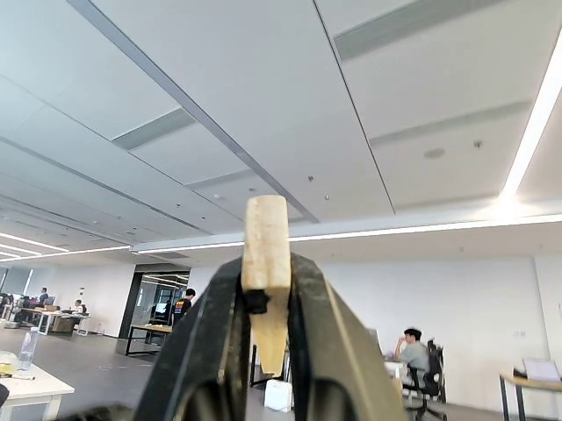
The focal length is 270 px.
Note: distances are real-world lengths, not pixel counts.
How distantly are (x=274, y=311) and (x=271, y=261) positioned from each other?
0.051ft

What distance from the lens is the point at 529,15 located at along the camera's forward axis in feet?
4.078

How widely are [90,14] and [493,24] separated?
2.035 metres

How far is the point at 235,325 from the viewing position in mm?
65

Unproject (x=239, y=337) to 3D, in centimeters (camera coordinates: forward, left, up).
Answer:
(6.6, 0.9, -2.5)

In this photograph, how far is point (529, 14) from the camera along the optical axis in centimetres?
124.0

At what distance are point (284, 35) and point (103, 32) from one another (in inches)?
38.48

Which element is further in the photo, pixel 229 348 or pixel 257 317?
pixel 257 317

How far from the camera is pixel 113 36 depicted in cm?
144.3

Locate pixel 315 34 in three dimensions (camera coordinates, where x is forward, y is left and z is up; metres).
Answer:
(1.378, -0.206, 1.036)

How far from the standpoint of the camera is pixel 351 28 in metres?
1.365

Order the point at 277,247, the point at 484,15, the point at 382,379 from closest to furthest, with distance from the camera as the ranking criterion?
1. the point at 382,379
2. the point at 277,247
3. the point at 484,15

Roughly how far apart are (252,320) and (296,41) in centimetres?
170.1

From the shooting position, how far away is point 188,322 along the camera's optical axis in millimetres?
63

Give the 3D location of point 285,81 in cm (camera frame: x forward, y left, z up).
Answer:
(163.7, -6.1, 94.6)

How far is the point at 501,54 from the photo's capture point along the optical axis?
1.431m

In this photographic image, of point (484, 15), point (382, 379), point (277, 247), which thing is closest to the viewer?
point (382, 379)

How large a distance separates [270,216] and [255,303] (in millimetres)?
27

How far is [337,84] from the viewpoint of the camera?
5.380ft

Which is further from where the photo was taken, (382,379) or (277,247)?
(277,247)

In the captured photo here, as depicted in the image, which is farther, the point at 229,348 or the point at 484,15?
the point at 484,15

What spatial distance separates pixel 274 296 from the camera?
7.4 cm

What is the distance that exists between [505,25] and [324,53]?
89.5 cm
